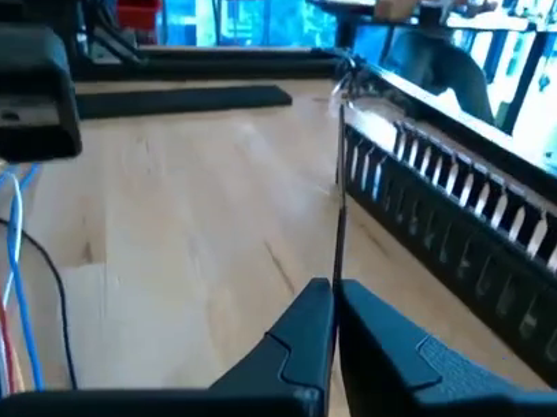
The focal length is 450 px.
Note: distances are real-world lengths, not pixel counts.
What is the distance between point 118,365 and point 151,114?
297 millimetres

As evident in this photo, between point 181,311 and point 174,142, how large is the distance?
201mm

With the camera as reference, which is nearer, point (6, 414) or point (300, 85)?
point (6, 414)

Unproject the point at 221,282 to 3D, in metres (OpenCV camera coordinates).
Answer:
(-0.030, 0.039, 0.231)

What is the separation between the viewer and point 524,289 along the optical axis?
0.191m

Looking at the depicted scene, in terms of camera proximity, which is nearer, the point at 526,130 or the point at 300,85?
the point at 300,85

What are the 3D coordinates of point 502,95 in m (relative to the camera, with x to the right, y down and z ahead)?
(1.597, -0.807, 3.107)

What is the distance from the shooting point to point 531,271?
0.613ft

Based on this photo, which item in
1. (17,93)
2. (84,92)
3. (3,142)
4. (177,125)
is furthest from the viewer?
(84,92)

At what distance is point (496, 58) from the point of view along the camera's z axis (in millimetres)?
3249

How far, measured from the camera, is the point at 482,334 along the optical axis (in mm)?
209

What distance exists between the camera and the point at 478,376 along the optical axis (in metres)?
0.059

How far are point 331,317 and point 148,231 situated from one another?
20.5 cm

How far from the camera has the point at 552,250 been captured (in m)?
0.230

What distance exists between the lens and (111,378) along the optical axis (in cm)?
17.7

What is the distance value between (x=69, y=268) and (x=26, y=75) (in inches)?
4.63

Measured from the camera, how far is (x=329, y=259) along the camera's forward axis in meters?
0.254

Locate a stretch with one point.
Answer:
(340,235)
